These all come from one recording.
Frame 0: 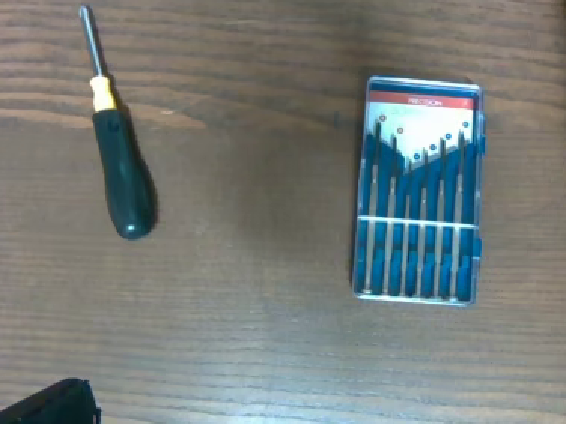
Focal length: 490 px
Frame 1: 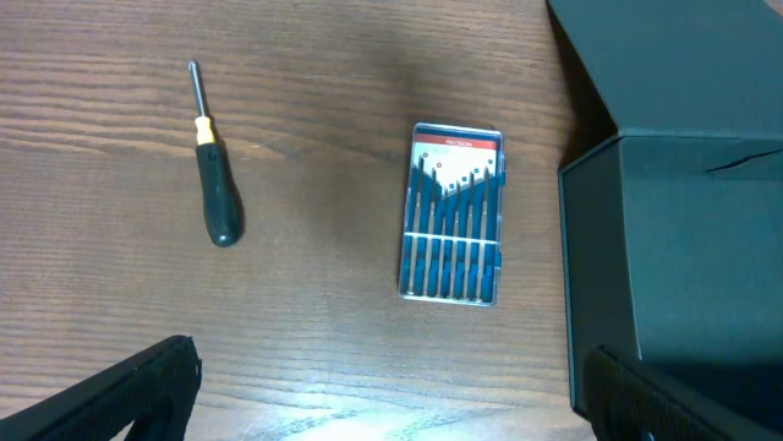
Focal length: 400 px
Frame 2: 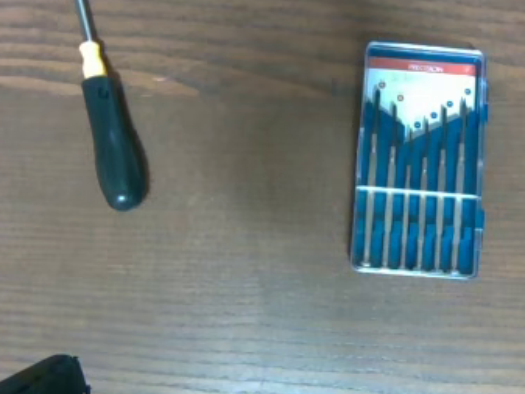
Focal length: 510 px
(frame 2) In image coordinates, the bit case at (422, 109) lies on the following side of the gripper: right.
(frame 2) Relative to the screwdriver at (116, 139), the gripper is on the right.
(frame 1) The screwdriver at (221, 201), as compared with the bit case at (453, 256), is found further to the left in the image.
